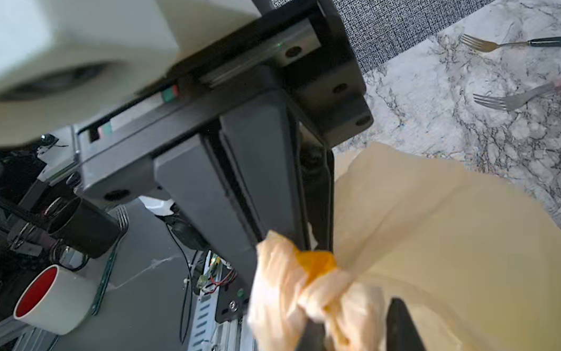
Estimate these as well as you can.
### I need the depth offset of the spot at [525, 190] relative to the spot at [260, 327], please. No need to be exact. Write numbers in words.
two hundred sixty-one millimetres

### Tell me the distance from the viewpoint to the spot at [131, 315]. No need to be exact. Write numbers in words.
six hundred eighty-six millimetres

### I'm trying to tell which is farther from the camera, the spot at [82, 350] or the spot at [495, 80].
the spot at [82, 350]

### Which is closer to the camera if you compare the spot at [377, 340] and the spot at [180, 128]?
the spot at [377, 340]

